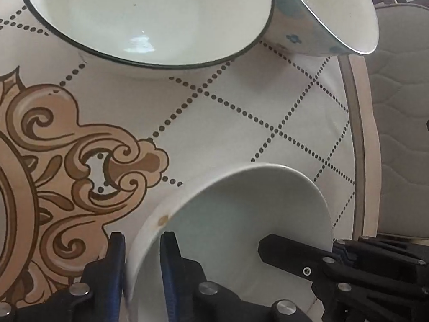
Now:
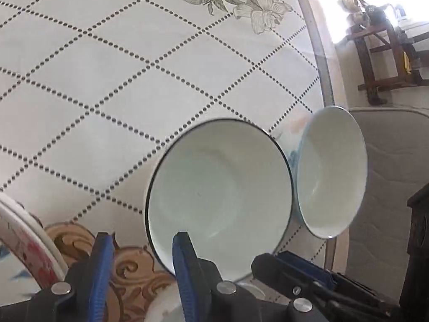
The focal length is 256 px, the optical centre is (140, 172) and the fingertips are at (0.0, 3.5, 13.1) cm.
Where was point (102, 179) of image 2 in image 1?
[9, 5]
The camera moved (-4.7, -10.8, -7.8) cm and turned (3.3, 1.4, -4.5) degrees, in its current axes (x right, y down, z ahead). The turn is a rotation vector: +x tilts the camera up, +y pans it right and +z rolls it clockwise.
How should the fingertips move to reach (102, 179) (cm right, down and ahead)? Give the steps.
Same point in image 1: (9, 5)
Lens distortion: too large to triangulate
Estimated depth: about 20.1 cm
Right of the camera = (x - centre x) * depth / focal length = (102 - 140) * 20.1 / 256 = -3.0 cm
Down from the camera = (y - centre y) * depth / focal length = (179 - 172) * 20.1 / 256 = 0.5 cm
From the fingertips = (right, down, depth) - fingertips = (-3.0, 0.5, 20.1) - (0.0, 3.5, 13.1) = (-3.0, -3.0, 7.0) cm
Between the fingers? no
